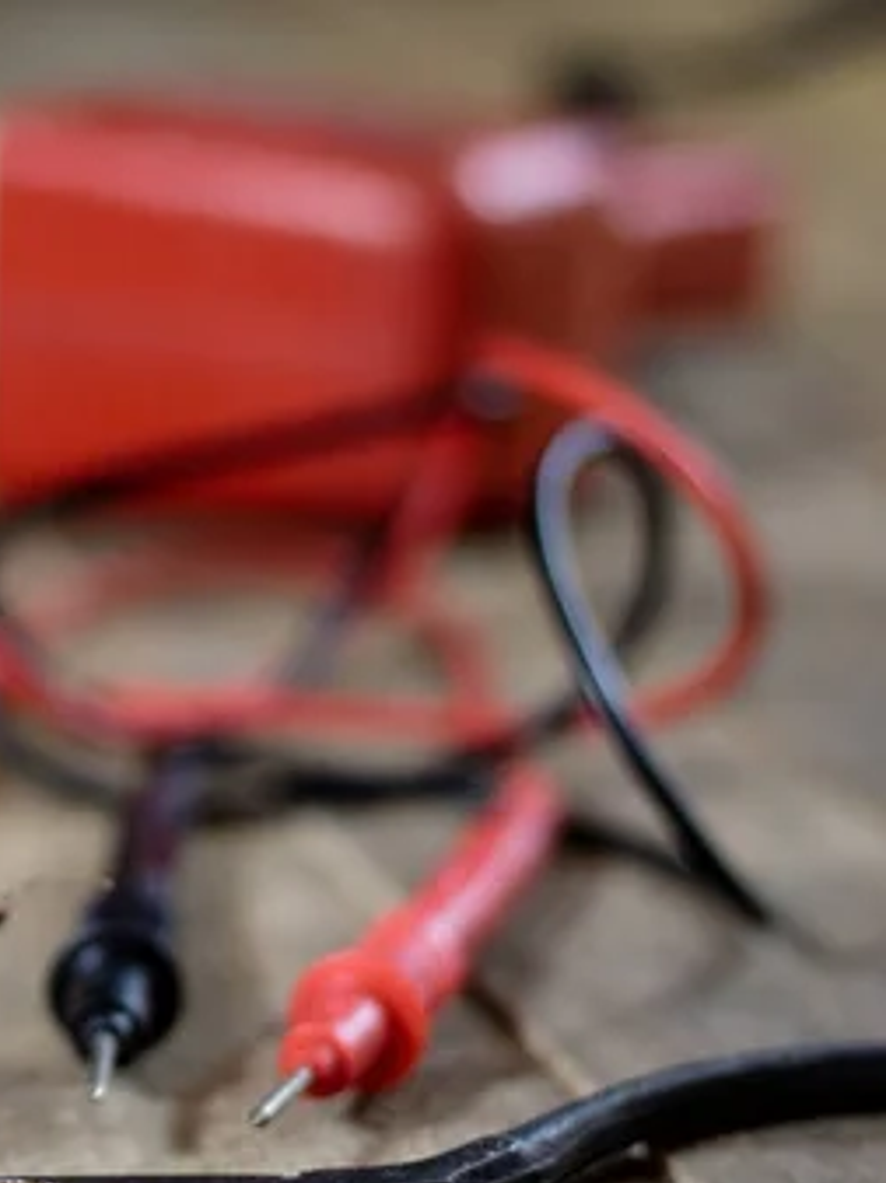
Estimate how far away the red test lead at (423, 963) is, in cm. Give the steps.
Opposite edges: (524, 765), (311, 1098)
Real size ≈ 3.6 cm
Size in pixels = sqrt((524 - 311)^2 + (1098 - 765)^2) = 395 px
Focal length ≈ 5770 px
Depth = focal length * real size / size in pixels = 5770 * 3.6 / 395 = 52.6 cm
